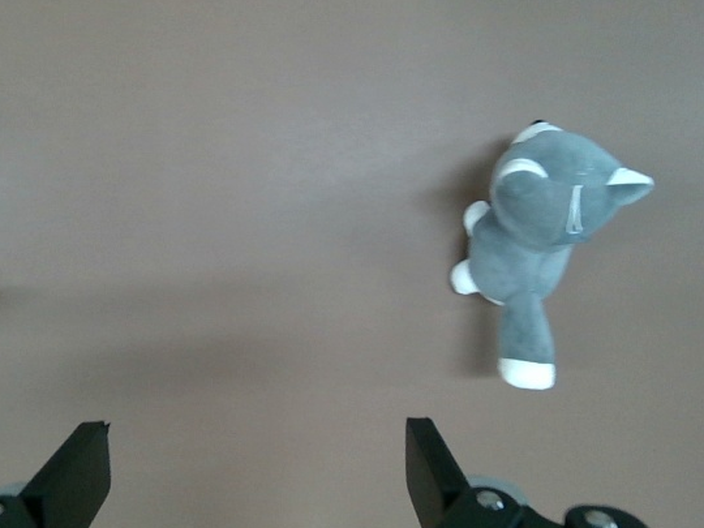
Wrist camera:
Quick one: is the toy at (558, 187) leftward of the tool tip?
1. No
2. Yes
1.
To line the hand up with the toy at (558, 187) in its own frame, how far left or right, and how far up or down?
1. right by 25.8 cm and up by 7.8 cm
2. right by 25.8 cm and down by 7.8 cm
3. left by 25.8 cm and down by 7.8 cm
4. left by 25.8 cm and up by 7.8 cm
1.
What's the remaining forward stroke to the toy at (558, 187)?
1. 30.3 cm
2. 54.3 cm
1.
